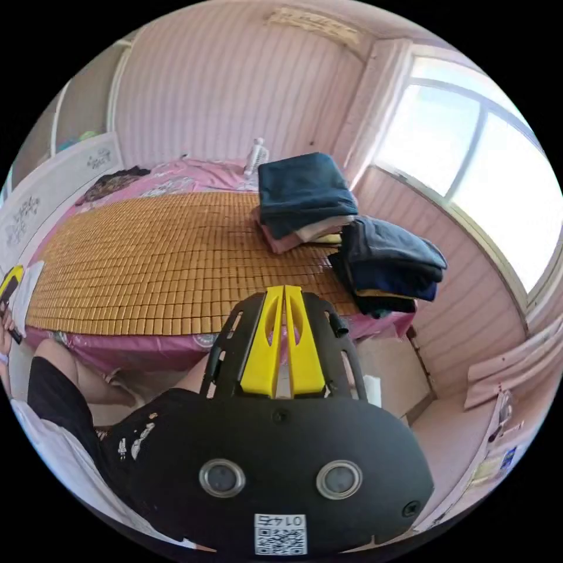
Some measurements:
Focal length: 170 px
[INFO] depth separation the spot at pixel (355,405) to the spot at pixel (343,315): 38.0 centimeters.
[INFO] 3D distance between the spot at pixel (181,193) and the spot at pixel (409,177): 175.9 centimeters.
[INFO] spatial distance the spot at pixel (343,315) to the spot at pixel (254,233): 40.8 centimeters.
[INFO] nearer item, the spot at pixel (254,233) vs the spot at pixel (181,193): The spot at pixel (254,233).
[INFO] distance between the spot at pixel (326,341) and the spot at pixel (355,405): 3.4 centimeters.
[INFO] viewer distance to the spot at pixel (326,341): 7.5 centimeters.
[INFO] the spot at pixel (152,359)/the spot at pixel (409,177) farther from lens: The spot at pixel (409,177).
